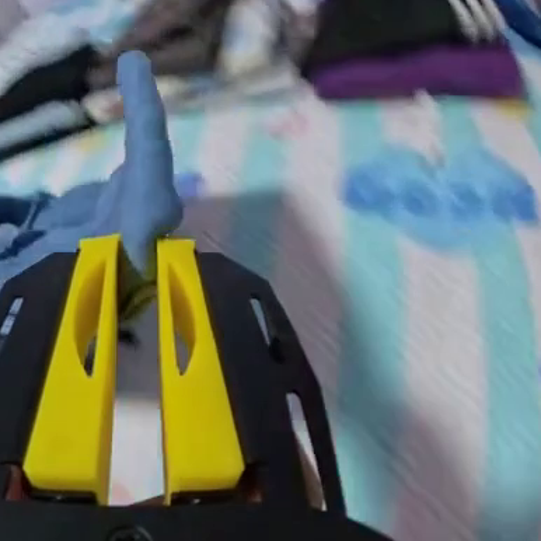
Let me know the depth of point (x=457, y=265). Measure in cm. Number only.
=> 39.0
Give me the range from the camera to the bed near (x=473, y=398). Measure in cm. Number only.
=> 32.0
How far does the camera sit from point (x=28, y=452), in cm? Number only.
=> 5.5
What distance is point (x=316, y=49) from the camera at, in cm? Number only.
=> 53.6
